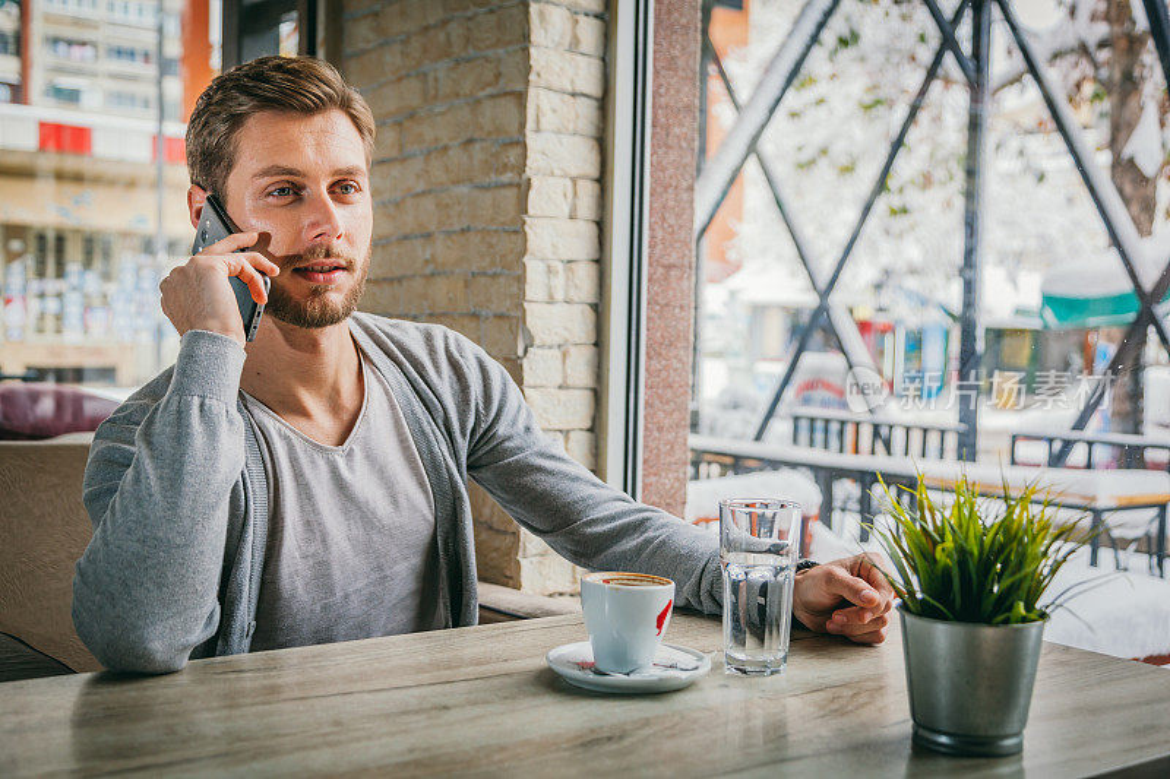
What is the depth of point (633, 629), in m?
1.004
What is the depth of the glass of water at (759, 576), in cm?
105.5
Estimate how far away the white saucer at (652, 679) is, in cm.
101.0
